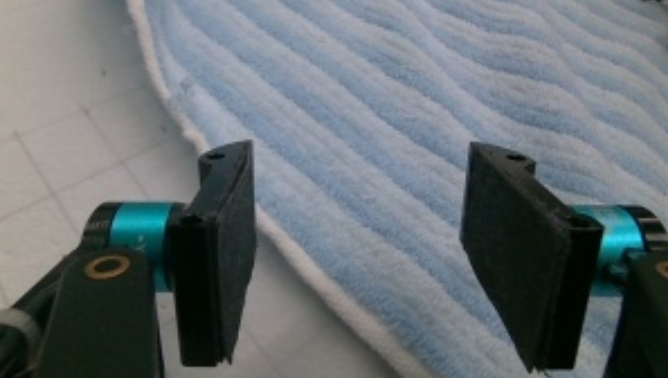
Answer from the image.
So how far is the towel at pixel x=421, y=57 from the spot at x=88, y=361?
16.4 centimeters
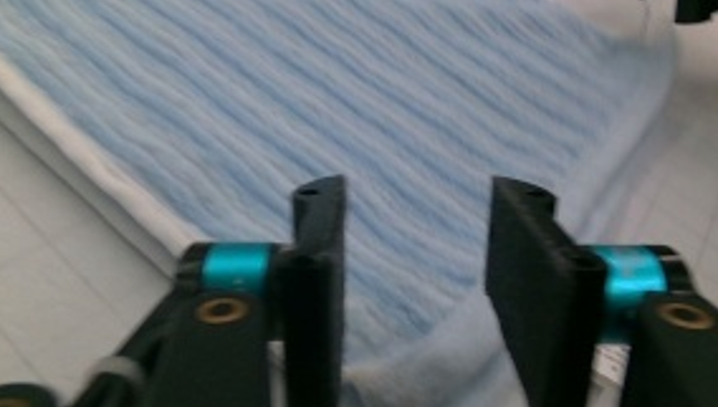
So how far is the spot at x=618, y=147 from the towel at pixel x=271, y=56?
15.6 centimeters
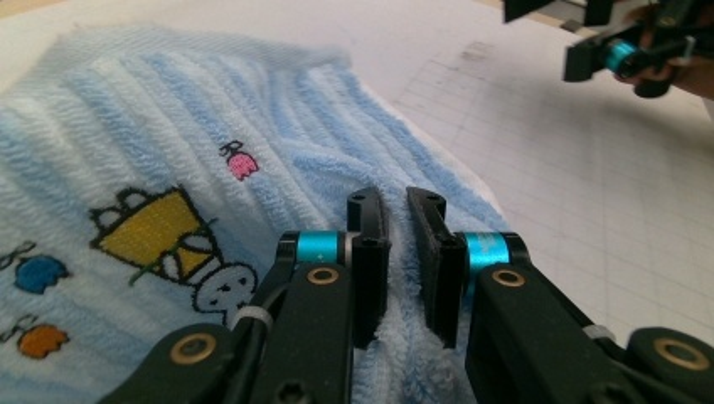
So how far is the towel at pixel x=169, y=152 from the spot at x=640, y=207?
25.9 centimeters
